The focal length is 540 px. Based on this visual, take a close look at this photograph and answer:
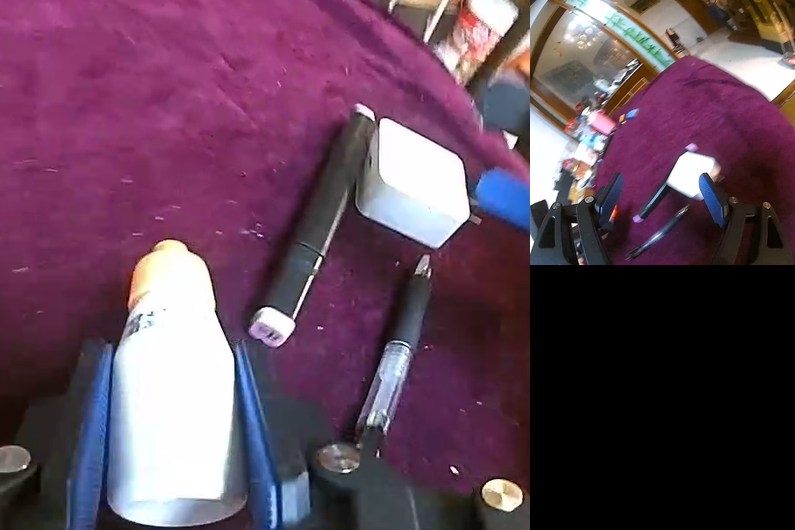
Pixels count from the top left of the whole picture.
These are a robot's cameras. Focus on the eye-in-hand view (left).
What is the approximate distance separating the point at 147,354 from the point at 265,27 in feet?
0.86

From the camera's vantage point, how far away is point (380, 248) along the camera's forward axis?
236mm

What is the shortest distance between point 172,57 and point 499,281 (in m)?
0.20

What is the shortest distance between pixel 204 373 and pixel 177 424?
13 millimetres

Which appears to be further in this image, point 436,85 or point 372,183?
point 436,85

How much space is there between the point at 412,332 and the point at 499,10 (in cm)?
244.6

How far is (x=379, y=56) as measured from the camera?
340 millimetres

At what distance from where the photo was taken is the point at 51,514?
0.07 metres

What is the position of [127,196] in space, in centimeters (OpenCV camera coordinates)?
(-5.2, -2.6, 19.8)

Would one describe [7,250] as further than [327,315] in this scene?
No

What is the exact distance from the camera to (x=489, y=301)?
24.6 cm

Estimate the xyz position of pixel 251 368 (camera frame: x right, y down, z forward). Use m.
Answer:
(-0.002, 0.020, 0.106)

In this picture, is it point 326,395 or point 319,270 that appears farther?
point 319,270

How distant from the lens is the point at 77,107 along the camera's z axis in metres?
0.21

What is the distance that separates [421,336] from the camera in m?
0.22

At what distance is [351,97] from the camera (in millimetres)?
298

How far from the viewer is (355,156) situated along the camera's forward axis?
24.3 cm
